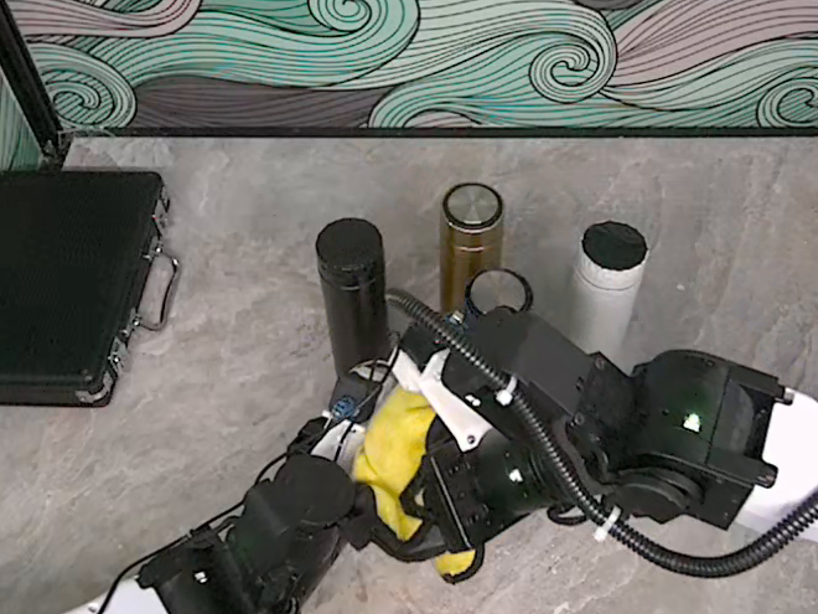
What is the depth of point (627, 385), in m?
0.510
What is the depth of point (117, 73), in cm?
121.0
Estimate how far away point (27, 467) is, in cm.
92.9
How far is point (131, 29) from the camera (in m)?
1.164
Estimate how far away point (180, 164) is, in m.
1.212
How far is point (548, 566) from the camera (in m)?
0.865
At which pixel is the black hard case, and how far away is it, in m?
(55, 267), 1.023 m
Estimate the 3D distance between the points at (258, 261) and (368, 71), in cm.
29.6
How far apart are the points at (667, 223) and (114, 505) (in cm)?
71.7
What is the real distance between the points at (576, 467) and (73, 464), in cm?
65.4
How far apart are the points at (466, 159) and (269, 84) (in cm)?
29.1
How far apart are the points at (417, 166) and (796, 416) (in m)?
0.791
